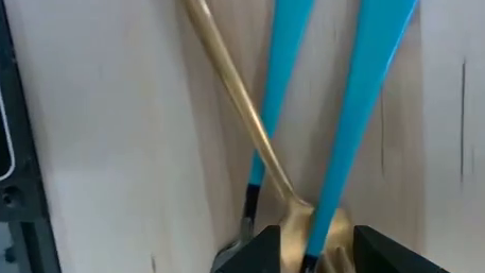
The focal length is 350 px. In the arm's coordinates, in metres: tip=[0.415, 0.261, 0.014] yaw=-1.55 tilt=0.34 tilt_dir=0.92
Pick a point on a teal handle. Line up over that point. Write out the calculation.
Teal handle: at (384, 15)
Spot straight below the gripper: (326, 243)
Offset right in the picture ≈ 0.015 m
Offset up in the picture ≈ 0.068 m
Picture right, in the arm's axes = (cos(yaw), sin(yaw)) = (cos(-1.55), sin(-1.55)) = (0.021, -1.000)
Picture up, in the arm's axes = (-sin(yaw), cos(yaw)) = (1.000, 0.021)
Move = offset right · picture right + offset up · picture up = 0.015 · (0.021, -1.000) + 0.068 · (1.000, 0.021) = (0.068, -0.014) m
Goal = tip + move = (0.415, 0.261) + (0.068, -0.014) = (0.483, 0.247) m
Length of the move = √(0.068² + (-0.014)²) = 0.069 m
Already lined up (within 0.02 m)? 0.069 ≥ 0.02, so no
